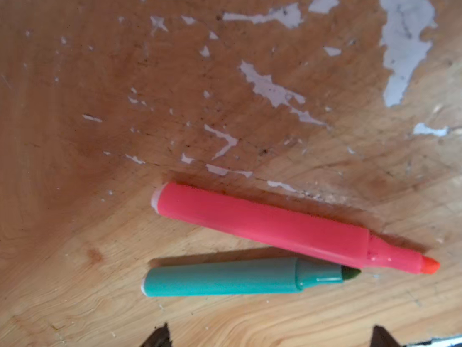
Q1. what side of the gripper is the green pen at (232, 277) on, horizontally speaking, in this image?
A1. left

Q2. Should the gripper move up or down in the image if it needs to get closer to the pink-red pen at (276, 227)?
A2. up

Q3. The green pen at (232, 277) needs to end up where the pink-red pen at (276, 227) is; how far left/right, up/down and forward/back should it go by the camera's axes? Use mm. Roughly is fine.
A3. right: 21, up: 26 and back: 19

